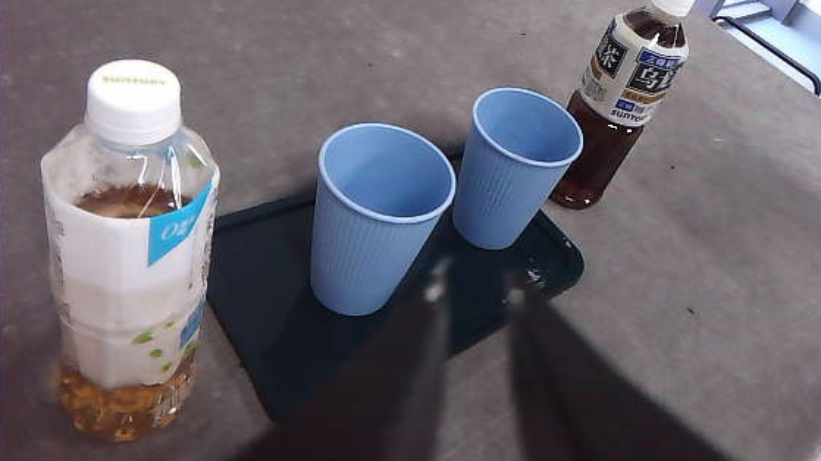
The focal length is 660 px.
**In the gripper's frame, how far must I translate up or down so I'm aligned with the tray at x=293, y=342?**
19.5 centimeters down

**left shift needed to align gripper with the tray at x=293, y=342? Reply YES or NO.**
YES

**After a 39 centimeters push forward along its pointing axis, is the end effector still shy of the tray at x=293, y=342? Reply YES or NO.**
NO

